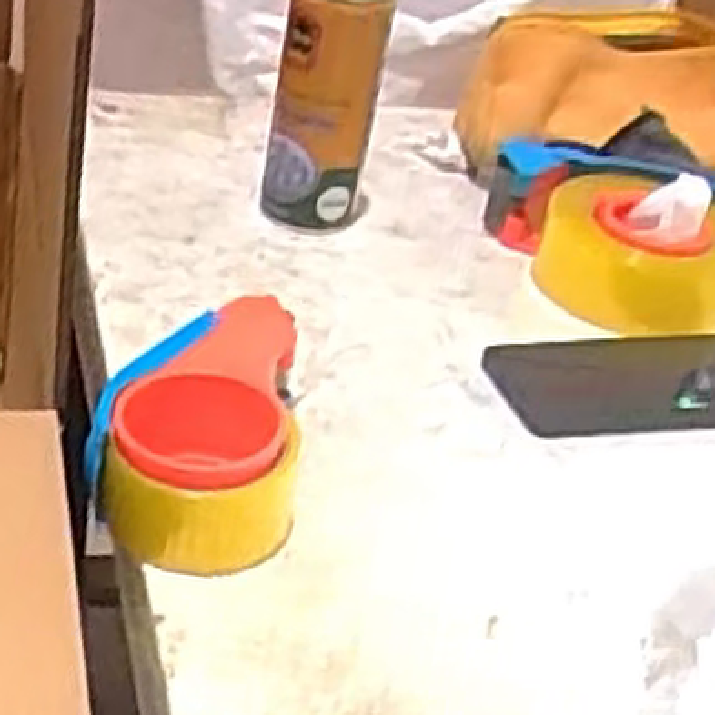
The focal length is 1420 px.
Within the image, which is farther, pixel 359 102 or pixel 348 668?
pixel 359 102

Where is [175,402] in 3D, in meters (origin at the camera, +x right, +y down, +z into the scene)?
(-0.086, 0.021, 0.665)

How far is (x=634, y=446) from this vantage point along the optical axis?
79.0cm

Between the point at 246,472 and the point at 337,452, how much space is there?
0.137m

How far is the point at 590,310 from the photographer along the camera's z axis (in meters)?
0.888

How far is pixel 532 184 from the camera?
95.0 cm

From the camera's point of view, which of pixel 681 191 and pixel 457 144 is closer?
pixel 681 191

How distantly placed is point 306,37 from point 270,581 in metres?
0.378

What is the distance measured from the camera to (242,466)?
0.620 m

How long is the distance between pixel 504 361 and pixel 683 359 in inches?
4.43

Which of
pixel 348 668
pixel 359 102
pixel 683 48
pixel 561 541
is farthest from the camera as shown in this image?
pixel 683 48

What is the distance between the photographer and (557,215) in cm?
91.0

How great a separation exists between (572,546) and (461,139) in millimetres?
438

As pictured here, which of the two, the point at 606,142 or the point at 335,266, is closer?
the point at 335,266

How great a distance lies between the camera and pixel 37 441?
0.618 meters

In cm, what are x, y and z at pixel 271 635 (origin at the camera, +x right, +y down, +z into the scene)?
(-3.7, 12.0, 61.1)

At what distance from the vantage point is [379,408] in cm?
78.6

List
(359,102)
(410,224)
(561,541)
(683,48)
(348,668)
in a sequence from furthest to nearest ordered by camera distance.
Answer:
(683,48), (410,224), (359,102), (561,541), (348,668)

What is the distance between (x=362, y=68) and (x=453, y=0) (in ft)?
0.938

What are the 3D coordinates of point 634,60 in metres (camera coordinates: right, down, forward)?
(0.202, -0.218, 1.079)

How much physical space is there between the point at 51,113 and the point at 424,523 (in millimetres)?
453

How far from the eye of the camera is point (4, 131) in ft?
3.288

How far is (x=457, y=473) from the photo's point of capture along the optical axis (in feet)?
2.425
